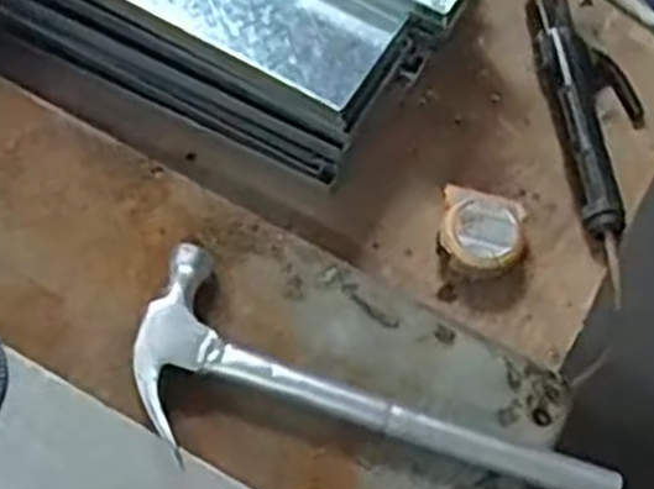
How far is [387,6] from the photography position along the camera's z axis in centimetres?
66.4

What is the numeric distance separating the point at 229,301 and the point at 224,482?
0.391 ft

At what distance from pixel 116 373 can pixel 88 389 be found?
0.069ft

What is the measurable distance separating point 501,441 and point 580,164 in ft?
0.71

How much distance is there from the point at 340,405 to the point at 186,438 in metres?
0.10

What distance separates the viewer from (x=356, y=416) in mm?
603

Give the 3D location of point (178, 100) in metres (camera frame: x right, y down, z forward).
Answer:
(-0.110, -0.107, 0.701)

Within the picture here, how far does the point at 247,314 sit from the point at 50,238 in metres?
0.15

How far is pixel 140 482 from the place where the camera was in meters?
0.60

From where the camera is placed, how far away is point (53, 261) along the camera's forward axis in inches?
25.66

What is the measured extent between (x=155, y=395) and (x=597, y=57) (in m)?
0.43

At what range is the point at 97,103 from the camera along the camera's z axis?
0.74m

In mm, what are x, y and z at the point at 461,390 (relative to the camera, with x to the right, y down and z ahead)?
(87, 95, 639)

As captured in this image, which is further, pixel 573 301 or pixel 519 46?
pixel 519 46

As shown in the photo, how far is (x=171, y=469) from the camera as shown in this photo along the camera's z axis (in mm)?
605

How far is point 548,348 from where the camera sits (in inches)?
26.41

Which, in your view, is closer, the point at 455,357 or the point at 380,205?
the point at 455,357

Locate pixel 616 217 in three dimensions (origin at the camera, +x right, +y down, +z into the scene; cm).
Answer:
(20.1, -1.9, 68.8)

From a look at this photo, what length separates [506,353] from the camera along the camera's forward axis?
0.65 metres

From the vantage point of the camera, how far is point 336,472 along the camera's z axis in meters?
0.62

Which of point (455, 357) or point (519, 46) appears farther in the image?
point (519, 46)
